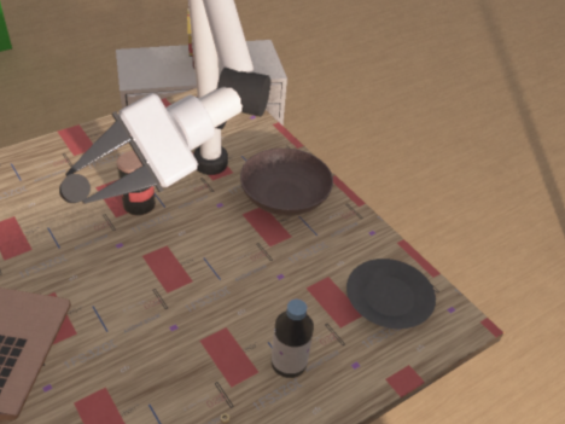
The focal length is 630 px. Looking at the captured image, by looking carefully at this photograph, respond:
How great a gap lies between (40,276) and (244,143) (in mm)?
555

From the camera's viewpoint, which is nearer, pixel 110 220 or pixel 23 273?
pixel 23 273

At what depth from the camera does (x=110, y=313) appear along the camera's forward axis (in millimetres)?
1087

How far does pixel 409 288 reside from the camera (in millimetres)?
1175

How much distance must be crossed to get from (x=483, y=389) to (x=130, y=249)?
1.41 metres

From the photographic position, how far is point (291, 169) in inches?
54.18

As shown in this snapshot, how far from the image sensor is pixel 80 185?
0.77m

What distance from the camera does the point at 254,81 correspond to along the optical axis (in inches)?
33.66

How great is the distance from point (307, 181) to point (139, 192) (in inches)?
14.31

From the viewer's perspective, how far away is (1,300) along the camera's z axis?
1.07 metres

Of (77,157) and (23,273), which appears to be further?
(77,157)

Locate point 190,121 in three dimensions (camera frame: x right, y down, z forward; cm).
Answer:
(-12.1, -11.8, 82.0)

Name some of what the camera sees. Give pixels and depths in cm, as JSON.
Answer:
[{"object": "cylinder", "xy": [74, 189], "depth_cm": 76.3}, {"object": "plate", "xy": [391, 294], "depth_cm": 116.1}, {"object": "bowl", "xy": [286, 181], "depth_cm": 136.4}]

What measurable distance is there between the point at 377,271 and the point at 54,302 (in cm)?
59.1

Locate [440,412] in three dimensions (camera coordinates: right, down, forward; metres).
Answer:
(0.508, 0.647, 2.017)

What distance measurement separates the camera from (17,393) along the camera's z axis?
3.121ft

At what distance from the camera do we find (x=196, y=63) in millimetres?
1178

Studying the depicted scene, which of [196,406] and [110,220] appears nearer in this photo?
[196,406]
